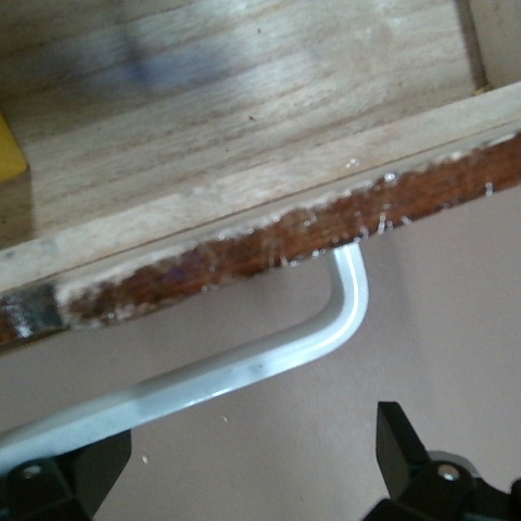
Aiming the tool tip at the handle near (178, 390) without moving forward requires 1.8 cm left and 3.1 cm up.
